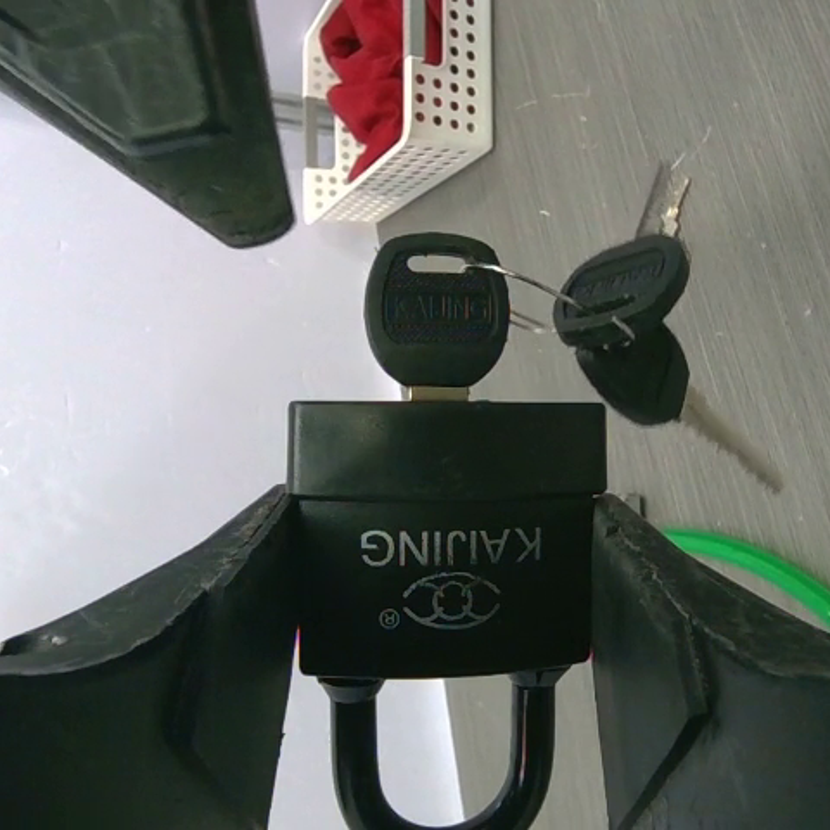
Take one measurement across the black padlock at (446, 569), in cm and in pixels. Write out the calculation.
True span ≈ 4.6 cm
Opposite edges: (446, 403), (446, 676)
Apparent span = 676 - 403 = 273 px
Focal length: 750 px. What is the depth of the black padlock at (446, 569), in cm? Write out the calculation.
Distance = focal length * true span / apparent span = 750 * 4.6 / 273 = 12.6 cm
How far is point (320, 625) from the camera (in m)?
0.125
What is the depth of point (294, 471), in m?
0.126
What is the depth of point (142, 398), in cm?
72.2
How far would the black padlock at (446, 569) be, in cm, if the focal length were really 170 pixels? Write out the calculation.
Distance = focal length * true span / apparent span = 170 * 4.6 / 273 = 2.9 cm
